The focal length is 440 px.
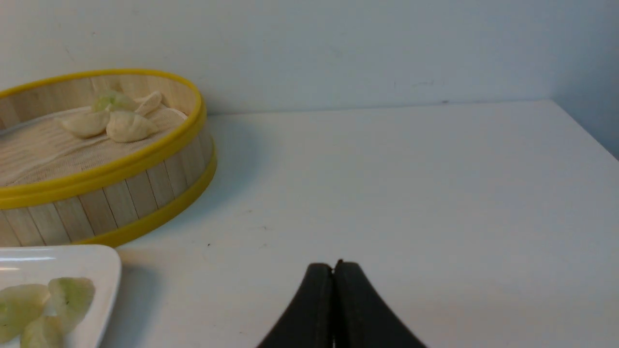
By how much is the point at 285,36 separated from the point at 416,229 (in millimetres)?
293

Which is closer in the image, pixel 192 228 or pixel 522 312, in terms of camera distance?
pixel 522 312

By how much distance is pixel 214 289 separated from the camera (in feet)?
1.068

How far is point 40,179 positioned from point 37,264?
0.107 meters

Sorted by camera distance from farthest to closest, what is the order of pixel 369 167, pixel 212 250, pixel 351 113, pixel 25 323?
pixel 351 113, pixel 369 167, pixel 212 250, pixel 25 323

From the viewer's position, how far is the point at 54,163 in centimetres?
43.4

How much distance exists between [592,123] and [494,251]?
36.7 centimetres

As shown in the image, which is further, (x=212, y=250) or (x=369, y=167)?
(x=369, y=167)

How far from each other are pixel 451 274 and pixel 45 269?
1.009 feet

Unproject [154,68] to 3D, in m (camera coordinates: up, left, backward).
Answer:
(0.142, 0.205, -0.552)

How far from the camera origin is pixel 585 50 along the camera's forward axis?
536mm

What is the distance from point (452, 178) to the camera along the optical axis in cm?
43.3

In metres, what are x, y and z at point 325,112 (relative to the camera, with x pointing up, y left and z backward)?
(0.091, -0.009, -0.576)

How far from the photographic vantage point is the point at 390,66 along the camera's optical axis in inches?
21.63

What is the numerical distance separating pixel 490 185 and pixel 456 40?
0.675 feet

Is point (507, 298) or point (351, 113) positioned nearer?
point (507, 298)

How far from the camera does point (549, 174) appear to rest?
429mm

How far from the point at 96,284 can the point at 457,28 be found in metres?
0.460

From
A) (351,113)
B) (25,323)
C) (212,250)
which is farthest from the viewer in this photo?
(351,113)

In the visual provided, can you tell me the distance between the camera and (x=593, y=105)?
0.579 metres

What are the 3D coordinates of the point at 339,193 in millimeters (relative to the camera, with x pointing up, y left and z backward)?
(-11, -20, -421)

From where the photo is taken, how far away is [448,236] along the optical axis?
0.362 m

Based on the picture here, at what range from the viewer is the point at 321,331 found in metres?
0.082
